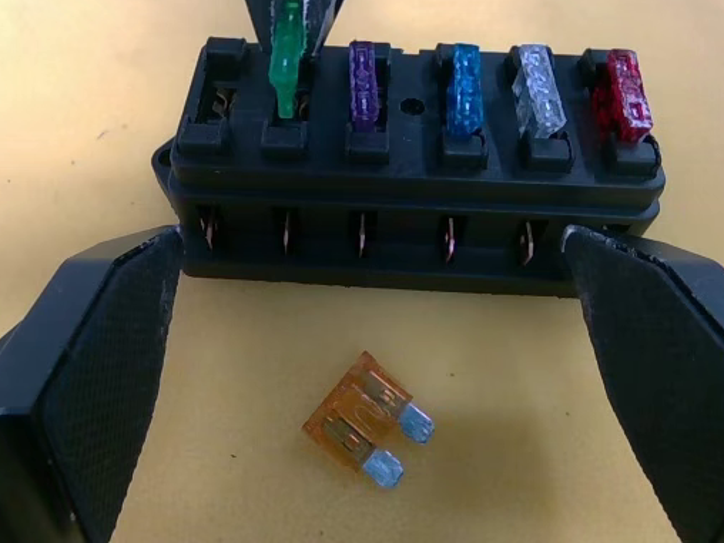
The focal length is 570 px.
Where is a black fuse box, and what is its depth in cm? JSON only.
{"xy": [302, 200], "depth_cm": 10.8}
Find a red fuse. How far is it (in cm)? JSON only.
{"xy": [620, 100], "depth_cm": 10.3}
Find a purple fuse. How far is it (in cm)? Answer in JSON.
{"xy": [364, 80], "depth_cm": 10.7}
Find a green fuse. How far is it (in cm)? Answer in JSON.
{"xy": [290, 30], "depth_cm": 10.4}
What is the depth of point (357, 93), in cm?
10.6
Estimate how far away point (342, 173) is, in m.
0.104
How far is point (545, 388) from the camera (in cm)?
10.6
